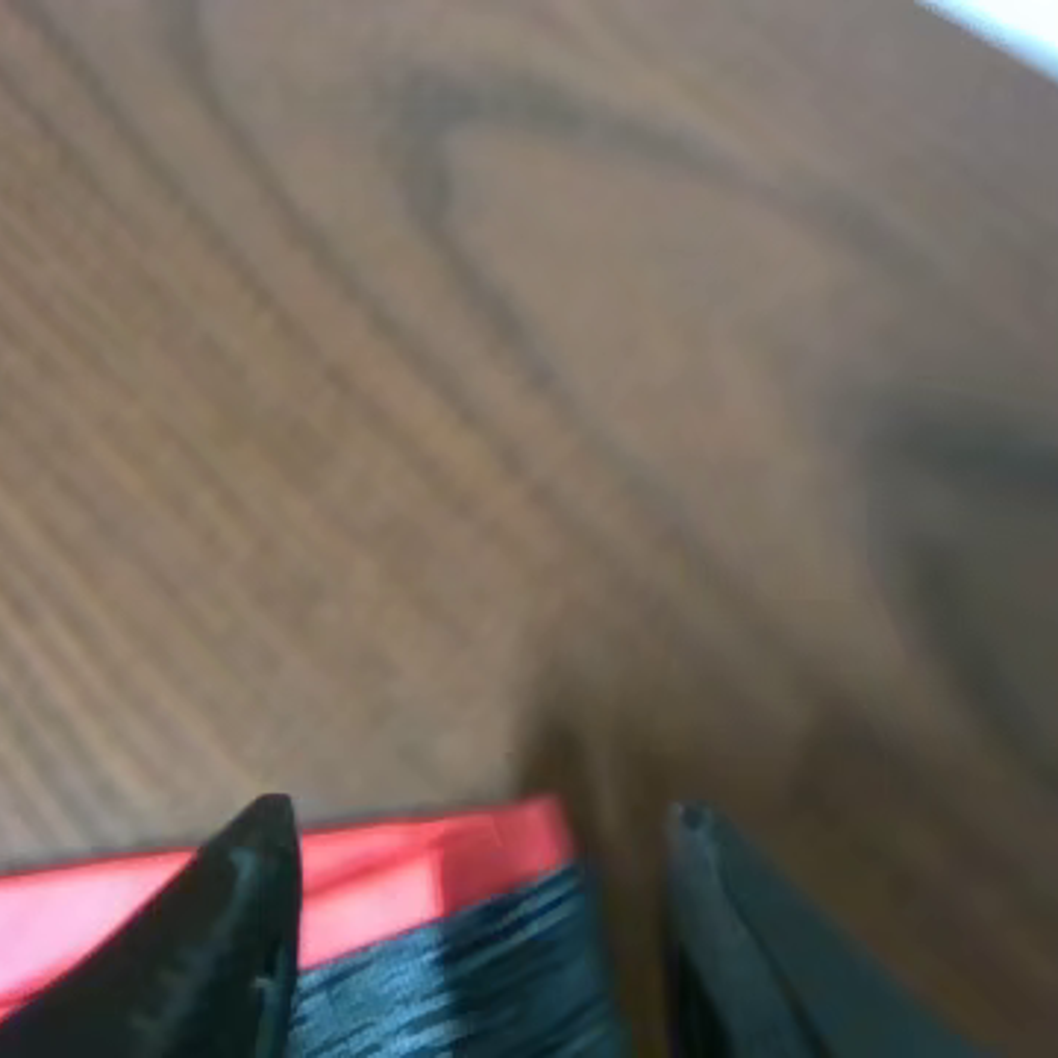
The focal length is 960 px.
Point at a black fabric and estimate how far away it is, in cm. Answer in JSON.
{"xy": [480, 985], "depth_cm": 13.8}
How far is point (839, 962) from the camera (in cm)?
6.3
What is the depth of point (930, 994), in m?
0.14
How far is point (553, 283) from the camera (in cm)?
18.4
